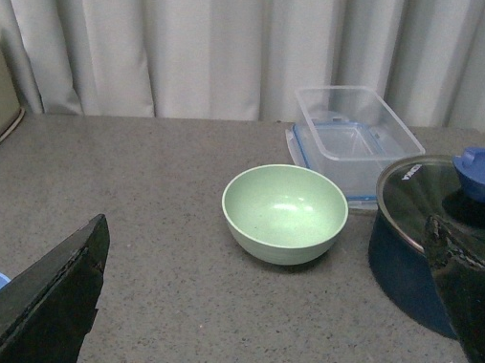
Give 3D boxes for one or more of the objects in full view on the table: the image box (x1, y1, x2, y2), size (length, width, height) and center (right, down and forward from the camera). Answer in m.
light green bowl: [222, 164, 348, 266]; [0.132, 0.130, 0.055]; [0.046, 0.044, 0.442] m

